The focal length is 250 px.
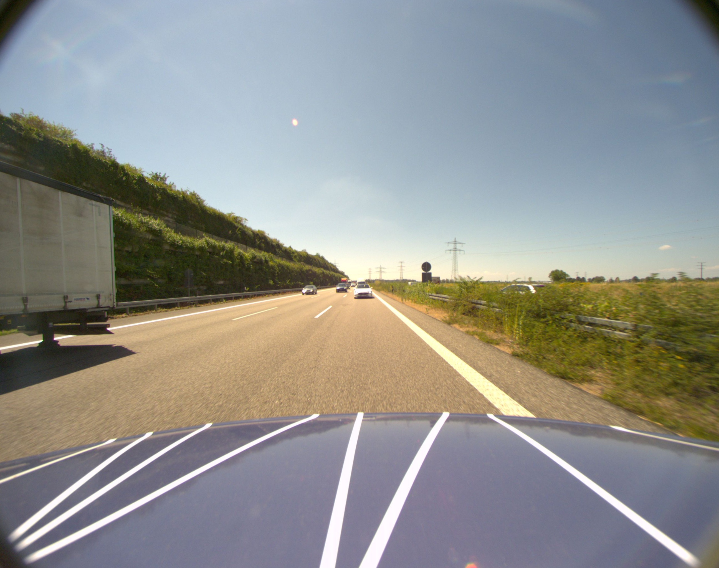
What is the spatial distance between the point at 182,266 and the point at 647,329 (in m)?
28.3

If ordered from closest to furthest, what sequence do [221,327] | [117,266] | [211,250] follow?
1. [117,266]
2. [221,327]
3. [211,250]

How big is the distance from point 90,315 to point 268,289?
120 ft

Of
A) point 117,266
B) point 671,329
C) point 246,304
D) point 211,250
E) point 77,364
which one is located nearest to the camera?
point 671,329

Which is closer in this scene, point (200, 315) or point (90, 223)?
point (90, 223)

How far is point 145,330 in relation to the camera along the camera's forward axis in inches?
392

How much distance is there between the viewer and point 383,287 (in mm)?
47795

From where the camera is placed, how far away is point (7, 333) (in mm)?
4993

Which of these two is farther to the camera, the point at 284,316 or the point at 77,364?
the point at 284,316

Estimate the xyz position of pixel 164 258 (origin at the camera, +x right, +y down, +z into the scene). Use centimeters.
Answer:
(-1664, -239, 2142)

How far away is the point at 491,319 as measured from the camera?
8475 mm

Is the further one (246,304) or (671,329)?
(246,304)

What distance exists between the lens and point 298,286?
6074 centimetres

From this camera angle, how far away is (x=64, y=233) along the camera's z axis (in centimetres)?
584

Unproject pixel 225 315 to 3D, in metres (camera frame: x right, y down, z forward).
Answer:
(-7.76, 1.62, 14.43)

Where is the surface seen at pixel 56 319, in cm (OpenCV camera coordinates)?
(-732, 78, 606)

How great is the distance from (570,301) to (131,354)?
10708 mm

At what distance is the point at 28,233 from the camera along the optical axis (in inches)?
205

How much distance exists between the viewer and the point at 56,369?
211 inches

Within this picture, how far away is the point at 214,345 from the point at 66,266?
144 inches

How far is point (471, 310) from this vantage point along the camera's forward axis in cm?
993

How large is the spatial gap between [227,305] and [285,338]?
54.6ft

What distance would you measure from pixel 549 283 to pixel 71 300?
156ft
